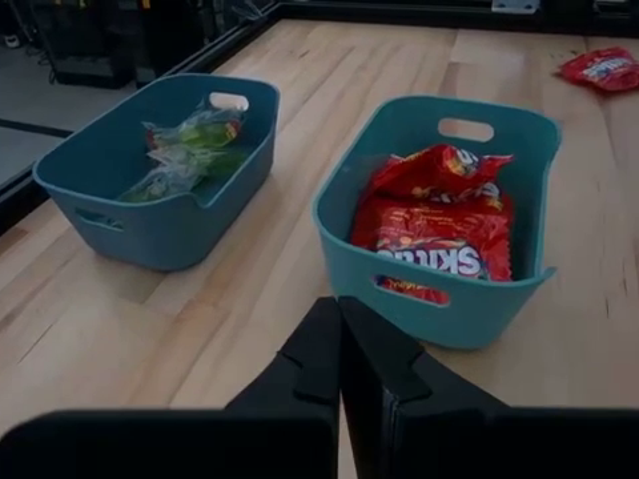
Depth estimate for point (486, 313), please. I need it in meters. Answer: 0.185 m
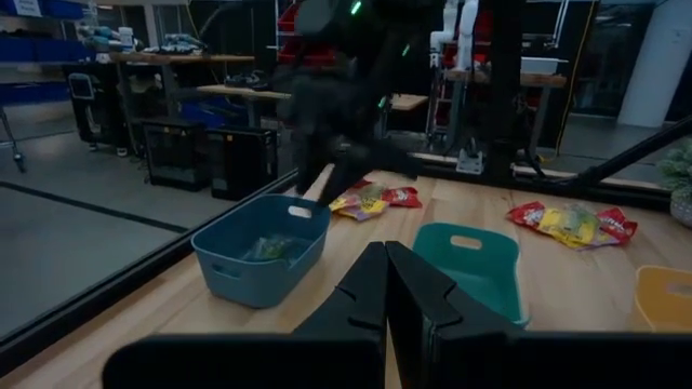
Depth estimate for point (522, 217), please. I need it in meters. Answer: 0.550 m
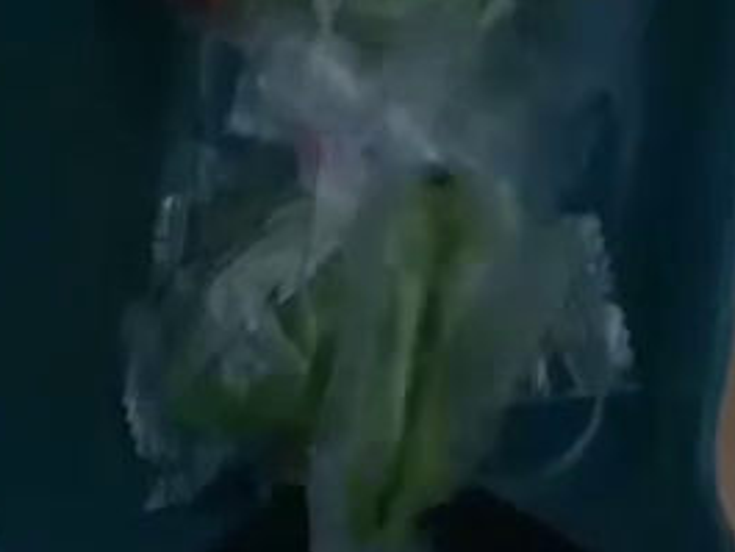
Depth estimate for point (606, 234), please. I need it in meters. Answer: 0.136 m
